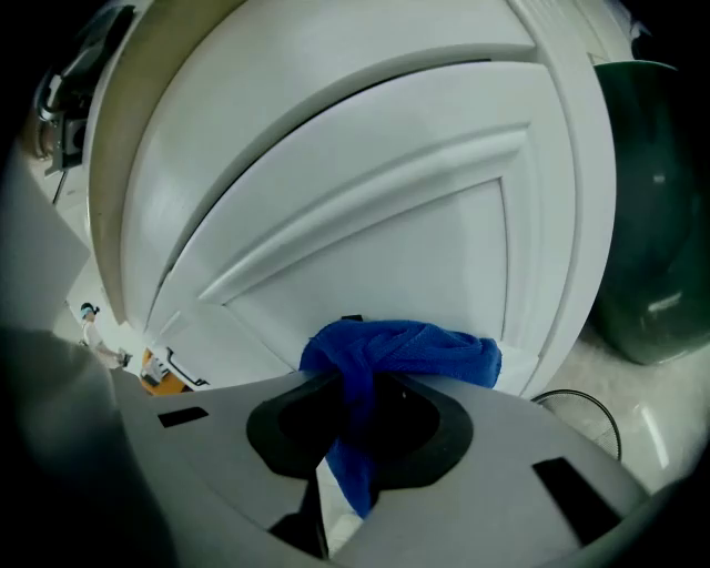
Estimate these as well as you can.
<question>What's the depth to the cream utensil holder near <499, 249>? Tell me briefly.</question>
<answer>There isn't a cream utensil holder in this view.</answer>
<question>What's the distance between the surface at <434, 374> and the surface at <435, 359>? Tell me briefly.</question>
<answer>Just about 0.8 centimetres.</answer>
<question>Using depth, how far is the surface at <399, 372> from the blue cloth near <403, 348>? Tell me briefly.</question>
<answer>The distance is about 1.2 centimetres.</answer>
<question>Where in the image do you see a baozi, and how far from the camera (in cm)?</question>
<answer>I don't see any baozi in this image.</answer>
